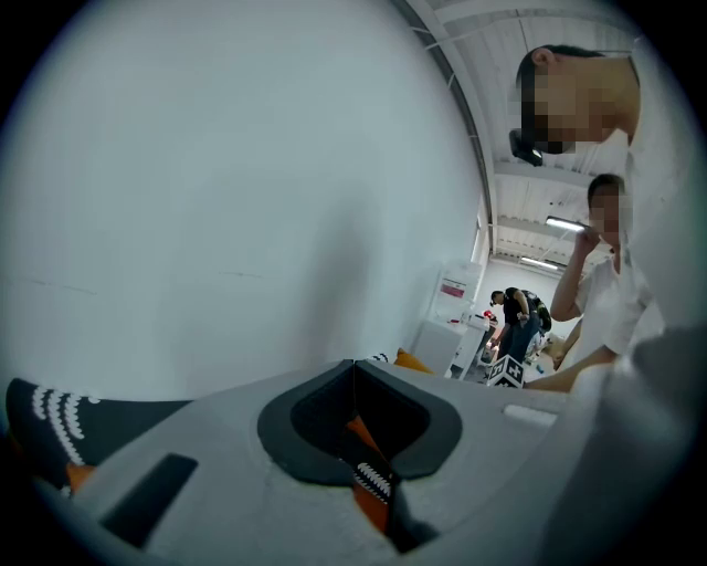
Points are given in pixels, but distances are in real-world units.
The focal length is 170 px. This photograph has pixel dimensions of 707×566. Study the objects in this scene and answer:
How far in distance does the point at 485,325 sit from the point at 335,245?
2233 mm

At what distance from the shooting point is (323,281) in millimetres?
509

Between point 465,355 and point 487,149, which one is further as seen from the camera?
point 465,355

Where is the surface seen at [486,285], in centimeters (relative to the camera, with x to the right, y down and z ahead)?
(433.5, 16.9, 465.6)

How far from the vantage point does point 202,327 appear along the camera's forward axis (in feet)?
0.988

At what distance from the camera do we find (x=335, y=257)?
1.700 ft

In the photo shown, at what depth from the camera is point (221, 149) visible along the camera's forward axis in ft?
0.779

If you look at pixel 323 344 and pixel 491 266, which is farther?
pixel 491 266

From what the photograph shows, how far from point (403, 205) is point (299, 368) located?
2.582 feet

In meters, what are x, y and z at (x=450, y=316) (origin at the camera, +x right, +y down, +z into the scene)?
(0.692, 0.262, 1.102)

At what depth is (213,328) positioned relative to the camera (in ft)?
1.049

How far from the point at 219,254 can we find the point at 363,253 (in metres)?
0.446

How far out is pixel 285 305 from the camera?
442 millimetres

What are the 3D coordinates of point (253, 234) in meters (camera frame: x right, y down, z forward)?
(-0.232, -0.105, 0.341)

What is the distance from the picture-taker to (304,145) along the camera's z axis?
35.2cm

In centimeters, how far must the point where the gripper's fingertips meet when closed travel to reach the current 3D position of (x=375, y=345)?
77.9

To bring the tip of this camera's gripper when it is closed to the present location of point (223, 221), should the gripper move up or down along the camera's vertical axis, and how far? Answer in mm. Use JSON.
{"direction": "up", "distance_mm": 179}

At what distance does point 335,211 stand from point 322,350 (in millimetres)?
482

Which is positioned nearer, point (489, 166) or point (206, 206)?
point (206, 206)

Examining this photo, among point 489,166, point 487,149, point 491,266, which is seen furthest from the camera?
point 491,266

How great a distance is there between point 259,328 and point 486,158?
2657 millimetres

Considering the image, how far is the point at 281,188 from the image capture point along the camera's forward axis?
353mm

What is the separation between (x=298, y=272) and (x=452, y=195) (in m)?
1.290

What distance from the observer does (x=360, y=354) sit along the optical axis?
2.498 ft

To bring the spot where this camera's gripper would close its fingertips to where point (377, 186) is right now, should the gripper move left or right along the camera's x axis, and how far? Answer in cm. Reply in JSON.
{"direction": "right", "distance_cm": 7.4}

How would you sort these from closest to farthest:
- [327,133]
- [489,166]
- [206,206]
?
[206,206] → [327,133] → [489,166]

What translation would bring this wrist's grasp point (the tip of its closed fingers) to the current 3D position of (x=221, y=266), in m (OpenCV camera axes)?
(-0.300, -0.083, 0.199)
